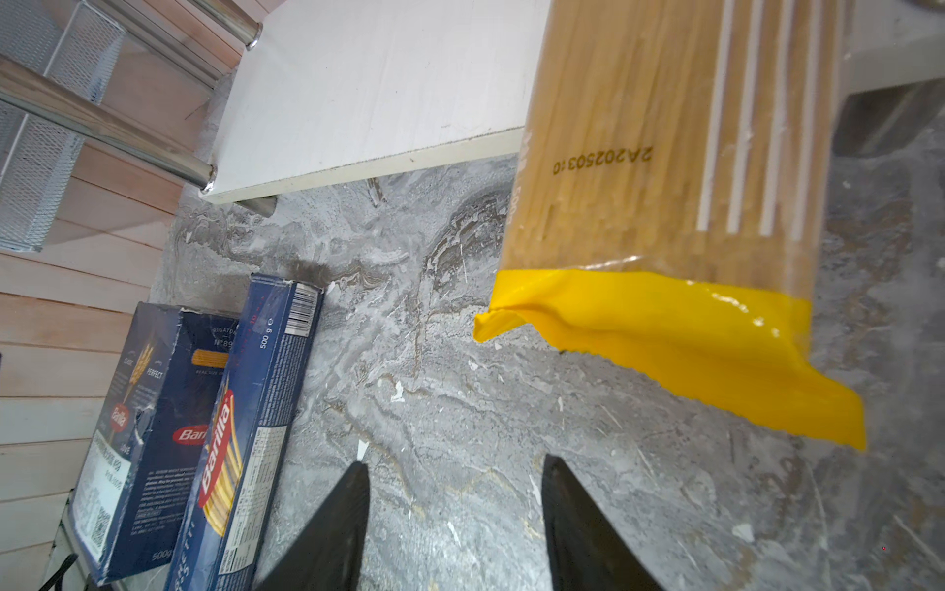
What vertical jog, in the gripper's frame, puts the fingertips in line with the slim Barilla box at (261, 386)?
down by 9.0 cm
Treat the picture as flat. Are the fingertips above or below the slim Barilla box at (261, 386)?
below
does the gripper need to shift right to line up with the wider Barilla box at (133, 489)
no
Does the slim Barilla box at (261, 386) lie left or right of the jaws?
left
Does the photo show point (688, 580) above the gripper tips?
no
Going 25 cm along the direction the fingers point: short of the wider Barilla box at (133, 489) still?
no
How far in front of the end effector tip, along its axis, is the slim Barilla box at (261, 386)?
13.7 cm
